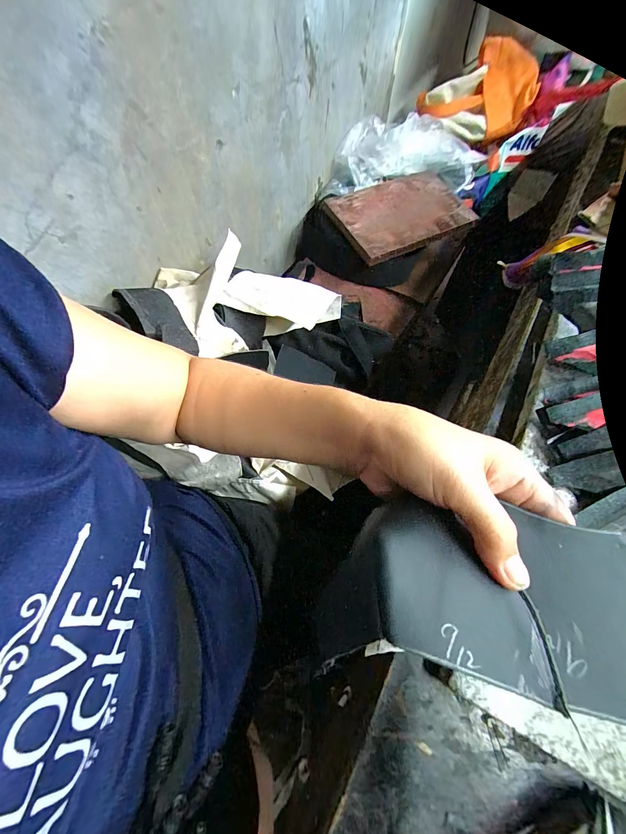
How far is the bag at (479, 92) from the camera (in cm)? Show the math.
Edge pixels: (449, 129), (533, 56)
True size ≈ 25.1 cm
Size in pixels = sqrt((533 - 449)^2 + (129 - 56)^2) = 111 px
Focal length ≈ 310 px
Depth = focal length * true size / size in pixels = 310 * 25.1 / 111 = 70.1 cm
